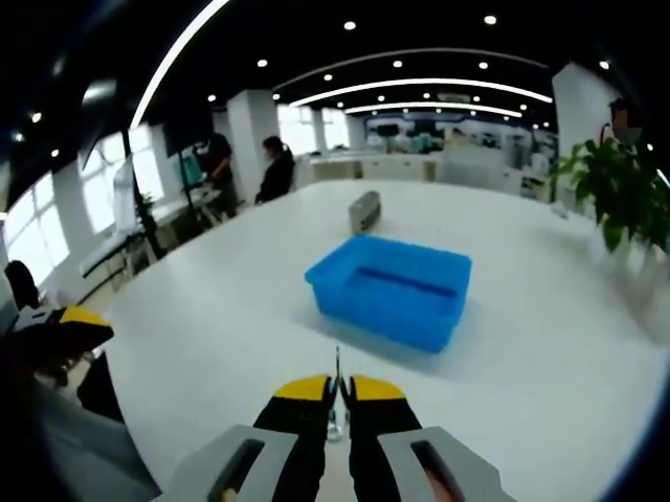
Can you measure the spot at [519, 206] to the container at [393, 286]? Reply in plain English.
=> The distance is about 0.675 metres.
Distance between the spot at [242, 91] and the spot at [412, 431] please
Reply in plain English.
=> Around 4.408 metres, point to point.
Find the depth of the container at [393, 286]. Reply in plain English.
=> The camera is 0.295 metres from the container at [393, 286].
Of the spot at [412, 431] and the spot at [222, 127], which is a longer way from the camera? Reply in plain English.
=> I think the spot at [222, 127].
Quick one: the spot at [242, 91] or the spot at [444, 118], which is farther out from the camera? Reply in plain English.
=> It's the spot at [444, 118].
Is the spot at [508, 369] less than 0.37 metres away from where the picture was taken?
=> Yep.
